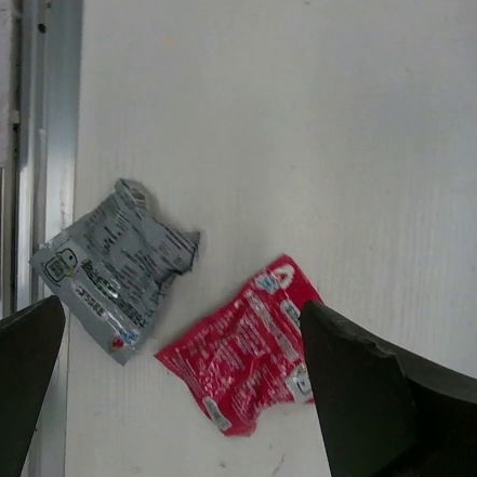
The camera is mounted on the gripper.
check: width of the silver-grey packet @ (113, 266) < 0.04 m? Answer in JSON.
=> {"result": false}
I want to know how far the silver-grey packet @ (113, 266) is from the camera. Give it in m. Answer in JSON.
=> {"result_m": 0.258}
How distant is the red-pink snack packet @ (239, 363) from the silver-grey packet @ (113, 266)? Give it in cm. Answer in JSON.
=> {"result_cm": 9.7}
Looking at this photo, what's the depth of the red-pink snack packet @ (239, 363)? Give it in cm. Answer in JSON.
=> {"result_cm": 25.6}
